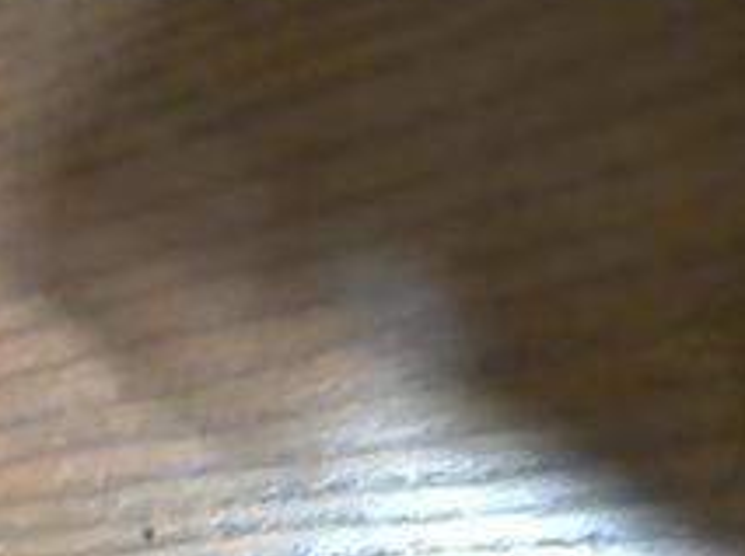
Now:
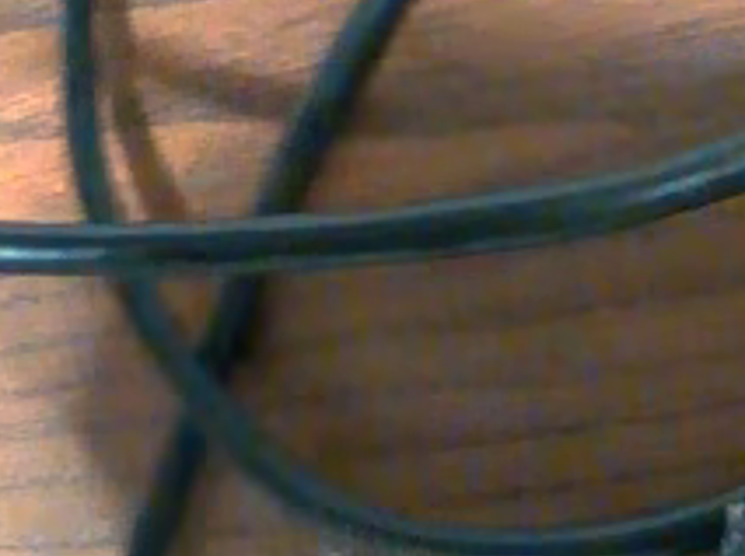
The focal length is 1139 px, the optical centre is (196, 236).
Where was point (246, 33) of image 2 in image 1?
out of view
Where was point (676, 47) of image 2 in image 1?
out of view
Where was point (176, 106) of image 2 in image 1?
out of view
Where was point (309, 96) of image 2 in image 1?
out of view
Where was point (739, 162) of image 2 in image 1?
out of view
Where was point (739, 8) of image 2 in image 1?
out of view
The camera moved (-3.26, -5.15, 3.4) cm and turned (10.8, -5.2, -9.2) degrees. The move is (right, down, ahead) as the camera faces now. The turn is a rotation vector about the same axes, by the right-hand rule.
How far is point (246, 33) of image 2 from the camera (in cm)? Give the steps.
Same point in image 1: out of view, so can't triangulate
Estimated depth ≈ 12.8 cm
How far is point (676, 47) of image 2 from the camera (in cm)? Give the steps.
Same point in image 1: out of view, so can't triangulate
Estimated depth ≈ 10.4 cm
